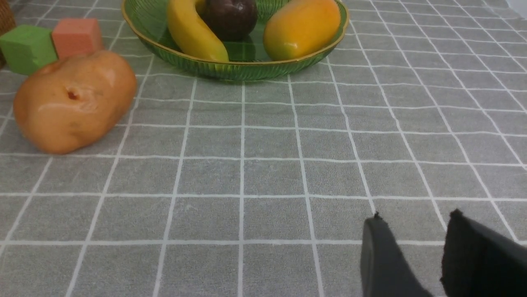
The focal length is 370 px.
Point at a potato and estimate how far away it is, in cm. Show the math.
Position in the image: (74, 101)
Endpoints: (18, 125), (135, 78)
Size in pixels = sqrt((135 - 18)^2 + (125 - 78)^2) = 126 px
Physical size ≈ 9.3 cm
Distance from the camera = focal length * physical size / size in pixels = 370 * 9.3 / 126 = 27.3 cm
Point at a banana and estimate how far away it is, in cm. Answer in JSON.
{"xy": [193, 30], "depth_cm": 38.2}
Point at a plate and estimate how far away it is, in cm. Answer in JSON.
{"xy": [247, 71], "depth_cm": 36.1}
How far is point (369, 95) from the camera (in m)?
0.382
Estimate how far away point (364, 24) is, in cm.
50.3
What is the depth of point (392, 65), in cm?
43.0
